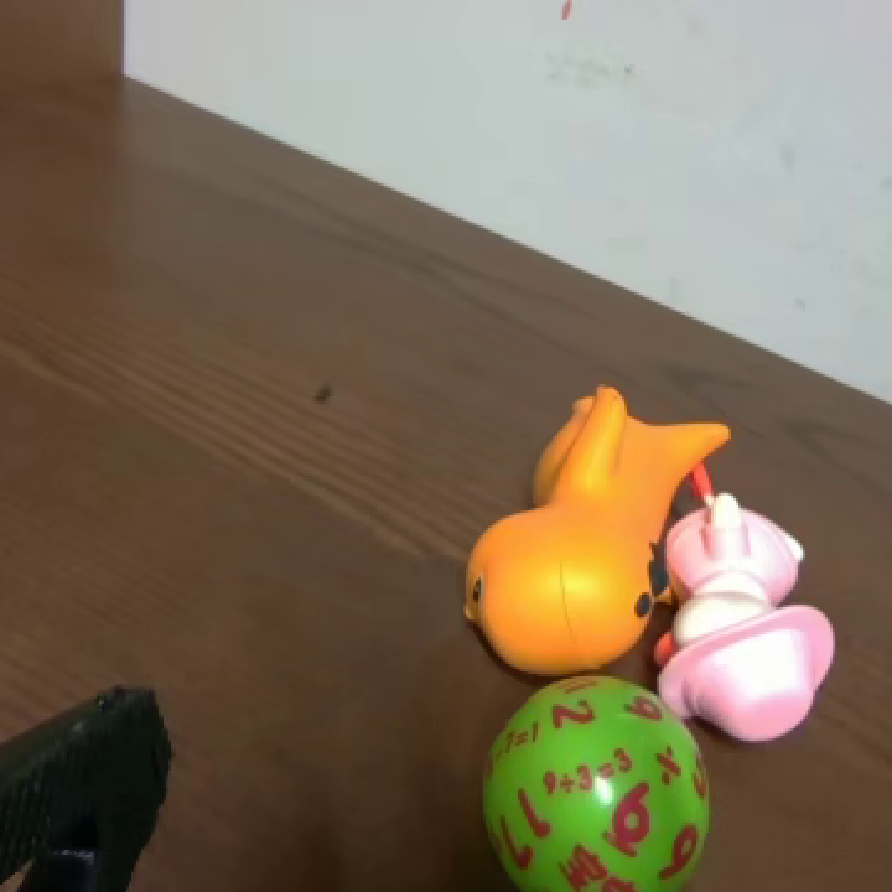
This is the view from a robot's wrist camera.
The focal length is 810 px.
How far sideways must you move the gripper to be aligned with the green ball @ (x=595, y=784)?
Right 1.7 cm.

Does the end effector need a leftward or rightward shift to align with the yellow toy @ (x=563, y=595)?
Right.

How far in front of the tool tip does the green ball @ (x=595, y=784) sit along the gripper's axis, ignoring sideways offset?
8.2 cm.

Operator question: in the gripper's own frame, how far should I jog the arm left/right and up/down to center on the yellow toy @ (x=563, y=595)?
Right 1.0 cm, then down 9.4 cm.

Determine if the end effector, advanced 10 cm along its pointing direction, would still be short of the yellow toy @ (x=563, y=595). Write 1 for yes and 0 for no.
1

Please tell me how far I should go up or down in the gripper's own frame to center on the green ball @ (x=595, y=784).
Down 10.2 cm.

